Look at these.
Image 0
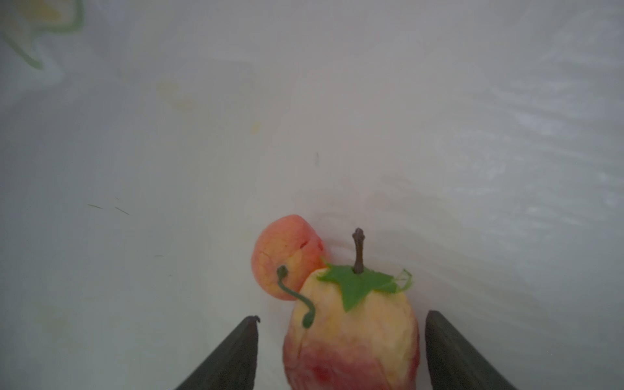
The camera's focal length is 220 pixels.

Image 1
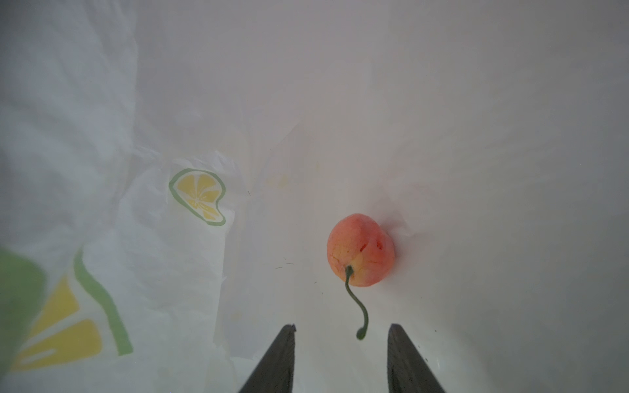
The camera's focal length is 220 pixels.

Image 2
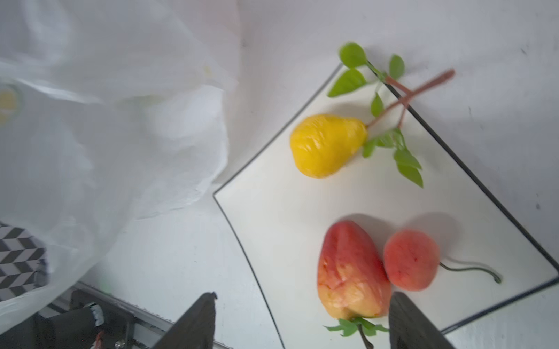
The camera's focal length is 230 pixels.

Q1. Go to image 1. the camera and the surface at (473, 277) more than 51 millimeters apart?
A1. Yes

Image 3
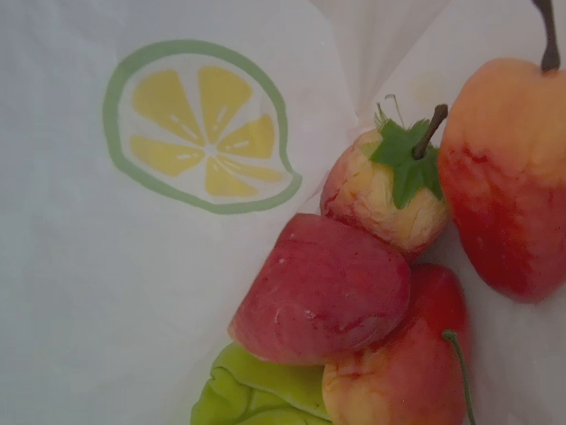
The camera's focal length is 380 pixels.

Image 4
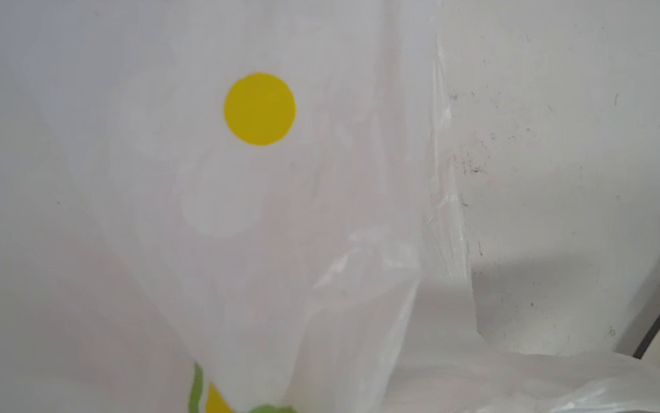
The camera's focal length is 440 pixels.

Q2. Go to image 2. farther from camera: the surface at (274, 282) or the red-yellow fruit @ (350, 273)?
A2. the surface at (274, 282)

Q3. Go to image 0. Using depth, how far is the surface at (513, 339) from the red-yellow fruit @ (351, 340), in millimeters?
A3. Close to 67 millimeters.

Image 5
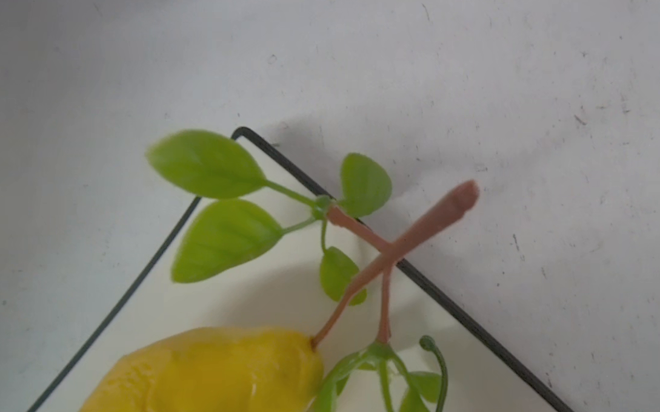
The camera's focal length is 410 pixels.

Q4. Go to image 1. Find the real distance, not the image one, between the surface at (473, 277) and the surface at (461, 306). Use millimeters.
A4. That's roughly 15 millimeters.

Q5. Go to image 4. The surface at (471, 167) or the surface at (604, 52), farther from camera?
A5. The surface at (604, 52), it's more distant.

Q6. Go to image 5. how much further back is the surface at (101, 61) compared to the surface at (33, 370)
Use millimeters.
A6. Looks like 37 millimeters.

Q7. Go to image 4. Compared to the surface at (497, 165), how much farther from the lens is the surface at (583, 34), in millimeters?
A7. About 63 millimeters.

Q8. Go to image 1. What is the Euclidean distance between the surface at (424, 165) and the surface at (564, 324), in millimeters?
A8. 73 millimeters or so.

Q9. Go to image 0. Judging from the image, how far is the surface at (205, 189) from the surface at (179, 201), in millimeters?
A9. Looks like 31 millimeters.

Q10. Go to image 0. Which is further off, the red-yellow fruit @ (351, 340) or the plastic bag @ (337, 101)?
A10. the plastic bag

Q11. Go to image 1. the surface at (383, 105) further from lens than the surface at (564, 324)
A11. Yes

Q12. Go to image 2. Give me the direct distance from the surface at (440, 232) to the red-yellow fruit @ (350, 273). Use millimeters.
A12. 74 millimeters or so.

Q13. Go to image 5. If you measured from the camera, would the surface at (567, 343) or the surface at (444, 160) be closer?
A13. The surface at (567, 343) is the nearer one.

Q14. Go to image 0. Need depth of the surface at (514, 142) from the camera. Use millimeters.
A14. It's roughly 104 millimeters from the lens.

